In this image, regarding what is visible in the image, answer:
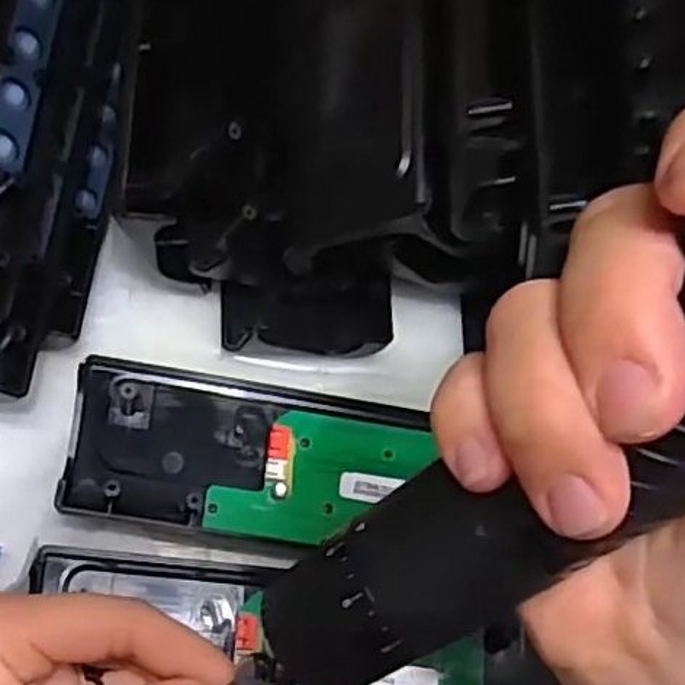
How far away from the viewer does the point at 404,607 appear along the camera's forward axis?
167 millimetres

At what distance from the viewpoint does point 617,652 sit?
167 millimetres

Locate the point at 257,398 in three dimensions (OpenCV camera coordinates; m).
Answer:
(-0.035, 0.024, 0.341)

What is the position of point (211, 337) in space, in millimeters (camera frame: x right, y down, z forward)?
(-56, 0, 353)

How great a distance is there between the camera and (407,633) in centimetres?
16.9

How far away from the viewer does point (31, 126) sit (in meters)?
0.335

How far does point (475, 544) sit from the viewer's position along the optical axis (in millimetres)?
160

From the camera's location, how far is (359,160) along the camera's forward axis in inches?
12.33

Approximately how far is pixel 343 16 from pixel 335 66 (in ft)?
0.055

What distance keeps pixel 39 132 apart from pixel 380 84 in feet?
0.431

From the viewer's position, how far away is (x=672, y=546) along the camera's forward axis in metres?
0.161

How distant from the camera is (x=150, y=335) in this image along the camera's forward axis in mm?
344

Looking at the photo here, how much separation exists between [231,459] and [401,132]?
0.431 feet

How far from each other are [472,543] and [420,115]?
0.183 m

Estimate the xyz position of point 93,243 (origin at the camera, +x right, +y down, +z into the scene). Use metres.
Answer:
(-0.098, -0.036, 0.332)

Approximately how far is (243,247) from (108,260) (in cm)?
5.6

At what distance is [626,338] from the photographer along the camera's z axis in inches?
5.55
